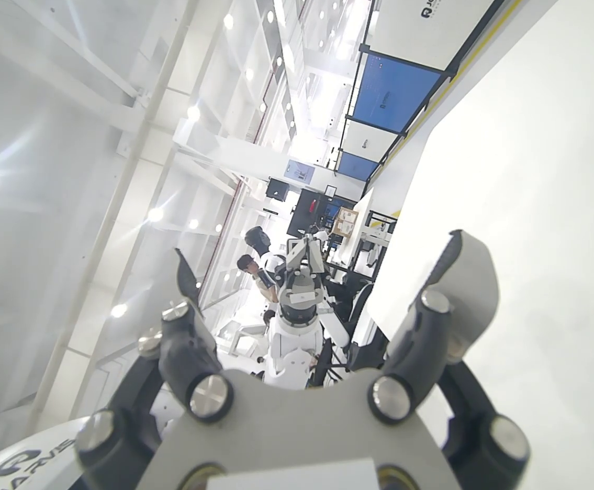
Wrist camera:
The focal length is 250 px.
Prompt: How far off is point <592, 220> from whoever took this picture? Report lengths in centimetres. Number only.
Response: 18.2

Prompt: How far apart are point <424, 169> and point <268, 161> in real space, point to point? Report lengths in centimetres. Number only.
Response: 558.2

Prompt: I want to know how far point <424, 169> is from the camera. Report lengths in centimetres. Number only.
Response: 62.8

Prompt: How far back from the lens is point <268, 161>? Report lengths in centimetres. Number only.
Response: 578.3

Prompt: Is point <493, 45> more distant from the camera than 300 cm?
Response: nope

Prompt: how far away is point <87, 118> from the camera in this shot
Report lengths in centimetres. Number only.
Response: 395.3

